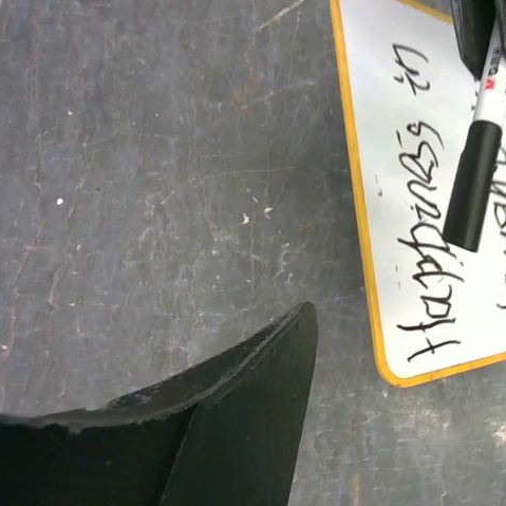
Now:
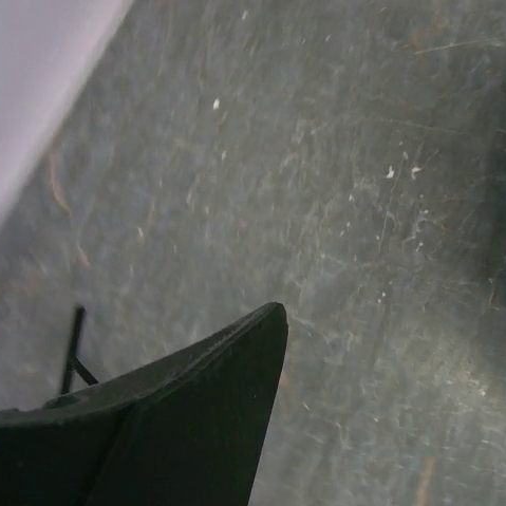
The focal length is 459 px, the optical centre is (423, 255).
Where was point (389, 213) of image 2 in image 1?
[253, 256]
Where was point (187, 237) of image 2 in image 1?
[58, 337]
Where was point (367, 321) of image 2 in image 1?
hidden
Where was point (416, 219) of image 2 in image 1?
[280, 253]
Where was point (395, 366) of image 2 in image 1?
hidden
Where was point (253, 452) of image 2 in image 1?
on the gripper
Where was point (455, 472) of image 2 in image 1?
[382, 480]
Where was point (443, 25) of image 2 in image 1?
[259, 79]
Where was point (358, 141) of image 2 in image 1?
[208, 198]
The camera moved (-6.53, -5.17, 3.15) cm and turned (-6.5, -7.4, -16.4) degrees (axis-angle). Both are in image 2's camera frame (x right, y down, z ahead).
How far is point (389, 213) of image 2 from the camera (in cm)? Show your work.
Same point in image 1: (253, 256)
Lens distortion: small
Corrected for the turn = (253, 256) rotated by (6.5, 7.4, 16.4) degrees = (329, 167)
Parallax in x = 329 − 389 = -60 px
Pixels from centre = 329 − 423 = -94 px
Depth = (focal length × move right − pixels from centre × move ahead) ÷ parallax = (459 × (-6.53) − (-94) × 3.15) ÷ (-60) = (-2997.27 − (-296.1)) ÷ (-60) = -2701.17 ÷ (-60) = 45.0 cm
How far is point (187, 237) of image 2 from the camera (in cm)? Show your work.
Same point in image 1: (58, 337)
Lens distortion: small
Corrected for the turn = (58, 337) rotated by (6.5, 7.4, 16.4) degrees = (146, 191)
Parallax in y = 191 − 237 = -46 px
Pixels from centre = 191 − 255 = -64 px
Depth = (focal length × move down − pixels from centre × move ahead) ÷ parallax = (459 × (-5.17) − (-64) × 3.15) ÷ (-46) = (-2373.03 − (-201.6)) ÷ (-46) = -2171.43 ÷ (-46) = 47.2 cm
